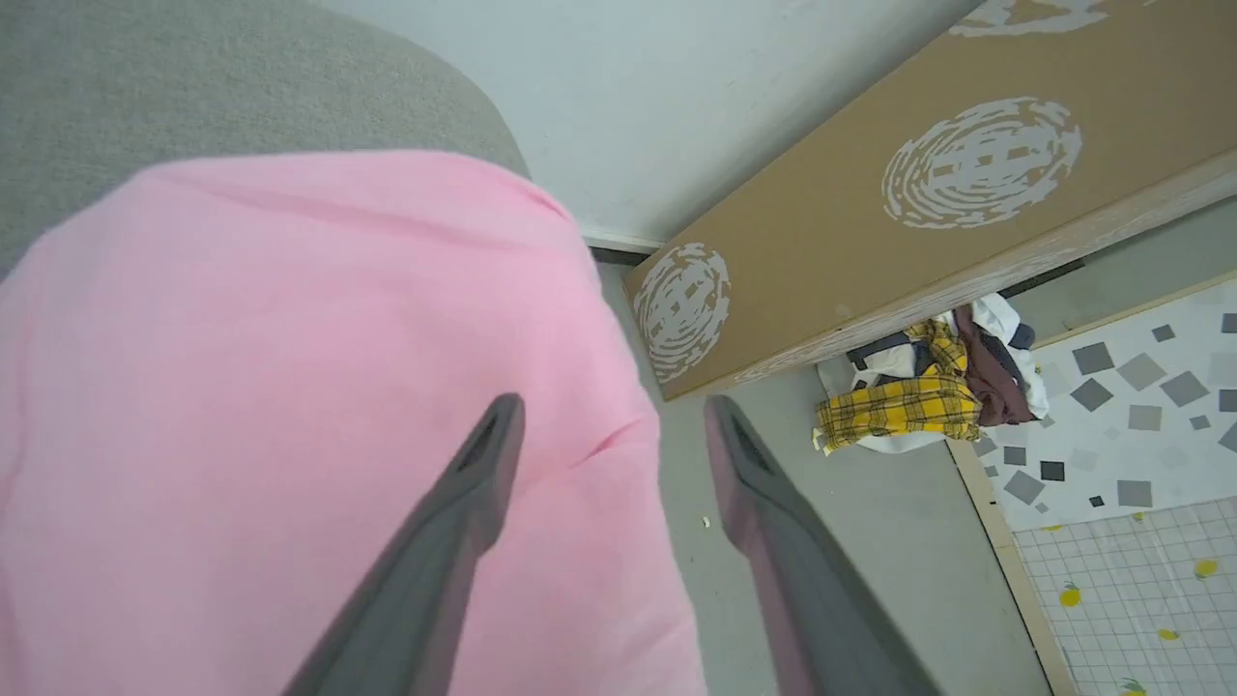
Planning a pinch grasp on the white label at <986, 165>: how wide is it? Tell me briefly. Looks like 11.7 centimetres.
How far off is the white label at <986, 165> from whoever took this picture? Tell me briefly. Looks like 46.1 centimetres.
